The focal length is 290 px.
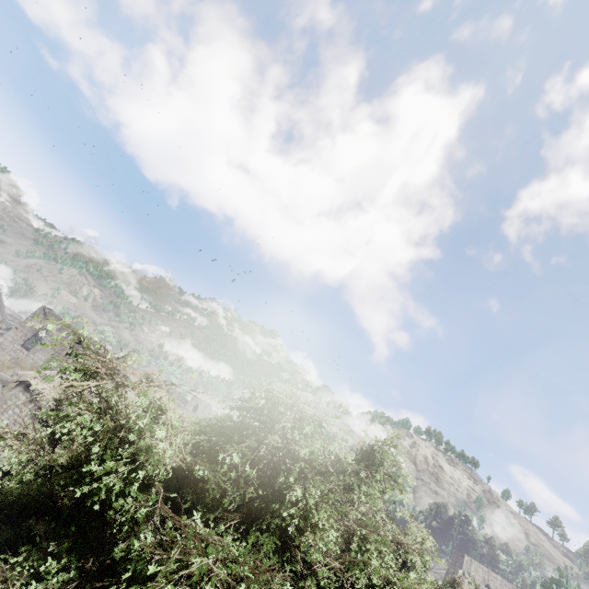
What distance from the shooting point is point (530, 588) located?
6531 centimetres

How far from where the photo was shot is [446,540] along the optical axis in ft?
216

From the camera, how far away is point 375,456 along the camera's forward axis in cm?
468

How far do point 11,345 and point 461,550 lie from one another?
292 feet

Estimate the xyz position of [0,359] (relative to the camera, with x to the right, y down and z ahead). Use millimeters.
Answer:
(-28877, 6372, 28922)

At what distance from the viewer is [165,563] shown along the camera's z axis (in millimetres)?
3309

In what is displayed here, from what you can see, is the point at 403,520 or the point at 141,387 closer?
the point at 141,387

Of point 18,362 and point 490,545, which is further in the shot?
point 490,545

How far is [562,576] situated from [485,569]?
36.9 ft

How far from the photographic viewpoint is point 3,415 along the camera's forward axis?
1464 centimetres

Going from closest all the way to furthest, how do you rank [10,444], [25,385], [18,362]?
[10,444], [25,385], [18,362]

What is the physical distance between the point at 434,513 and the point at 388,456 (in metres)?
89.5

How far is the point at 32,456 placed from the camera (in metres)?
7.39

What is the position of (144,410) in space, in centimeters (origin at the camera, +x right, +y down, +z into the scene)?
(-330, 255, 645)

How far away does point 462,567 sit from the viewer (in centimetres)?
3741

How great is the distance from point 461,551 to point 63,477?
8774cm

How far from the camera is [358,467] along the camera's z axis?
4738 mm

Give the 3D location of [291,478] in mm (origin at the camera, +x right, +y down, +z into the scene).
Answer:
(-46, 2613, 4191)

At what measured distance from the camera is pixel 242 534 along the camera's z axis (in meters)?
4.43

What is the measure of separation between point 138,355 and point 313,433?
2.73 meters

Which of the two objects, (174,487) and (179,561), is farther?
(174,487)

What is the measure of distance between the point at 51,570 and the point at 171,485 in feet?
6.12

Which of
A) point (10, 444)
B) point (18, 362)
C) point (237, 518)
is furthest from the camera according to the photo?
point (18, 362)
